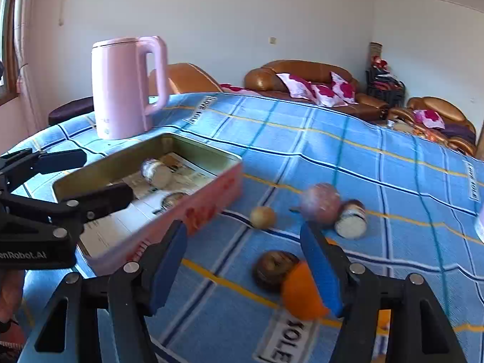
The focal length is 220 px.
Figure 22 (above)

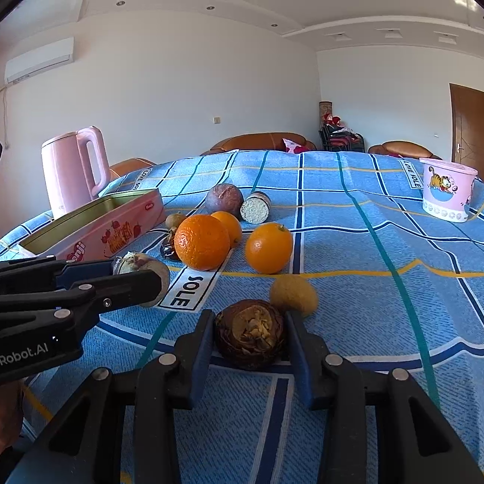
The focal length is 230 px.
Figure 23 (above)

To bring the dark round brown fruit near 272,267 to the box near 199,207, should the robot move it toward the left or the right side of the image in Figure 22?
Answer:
left
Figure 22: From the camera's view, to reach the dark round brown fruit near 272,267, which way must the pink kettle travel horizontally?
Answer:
right
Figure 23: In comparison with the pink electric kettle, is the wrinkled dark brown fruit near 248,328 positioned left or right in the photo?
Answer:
right
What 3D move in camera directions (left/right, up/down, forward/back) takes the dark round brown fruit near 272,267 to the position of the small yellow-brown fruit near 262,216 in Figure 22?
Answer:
left: 3 millimetres, up: 29 millimetres, forward: 57 millimetres
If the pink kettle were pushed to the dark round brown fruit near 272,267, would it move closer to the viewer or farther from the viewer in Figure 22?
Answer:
closer
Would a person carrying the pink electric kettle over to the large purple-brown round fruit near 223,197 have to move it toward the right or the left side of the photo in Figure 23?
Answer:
right
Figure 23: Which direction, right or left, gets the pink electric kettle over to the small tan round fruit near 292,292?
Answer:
right
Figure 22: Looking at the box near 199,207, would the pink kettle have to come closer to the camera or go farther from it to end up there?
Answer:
closer
